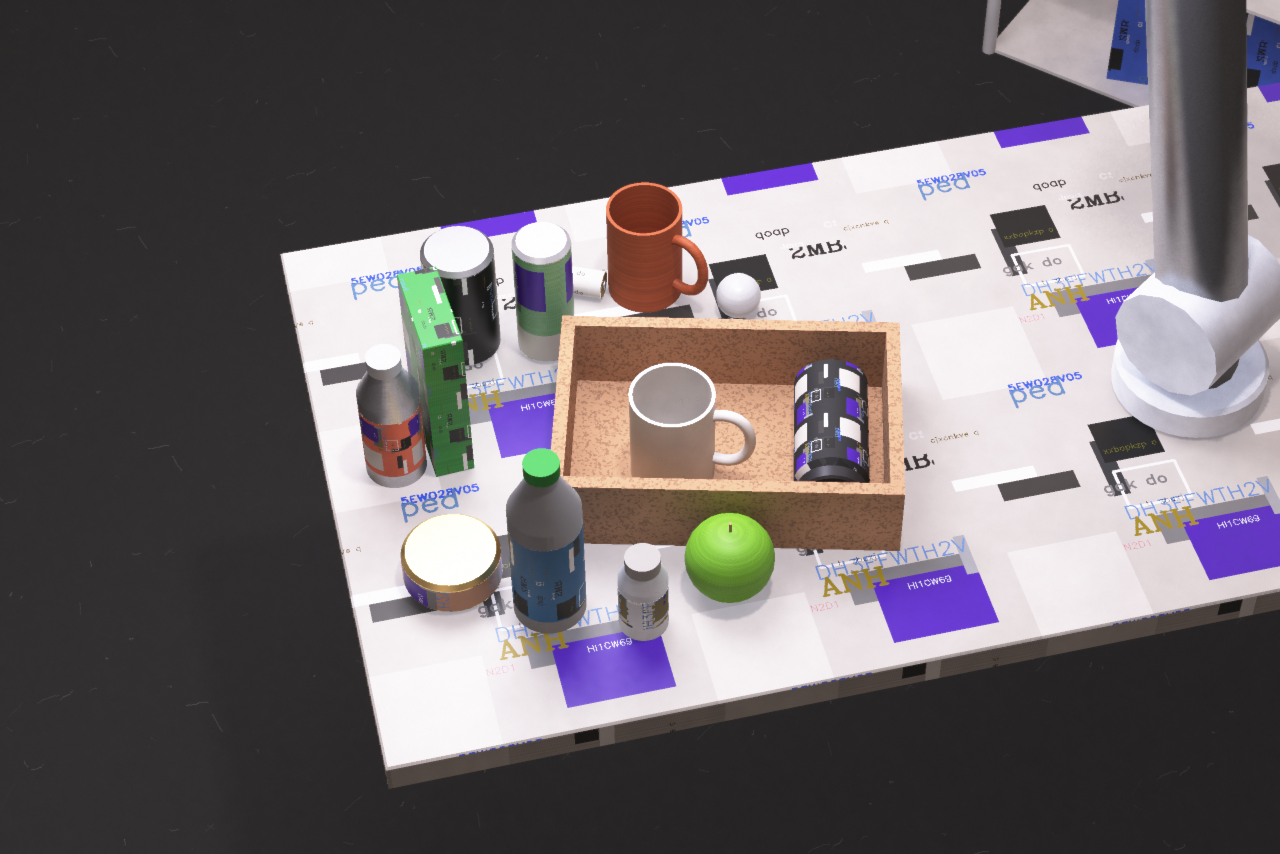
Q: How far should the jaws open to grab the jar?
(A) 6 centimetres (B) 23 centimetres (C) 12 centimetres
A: A
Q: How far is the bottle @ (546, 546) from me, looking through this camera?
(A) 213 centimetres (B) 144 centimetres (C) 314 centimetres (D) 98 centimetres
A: A
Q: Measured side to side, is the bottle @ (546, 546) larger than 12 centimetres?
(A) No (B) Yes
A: A
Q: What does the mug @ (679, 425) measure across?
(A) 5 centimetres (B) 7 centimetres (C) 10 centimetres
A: C
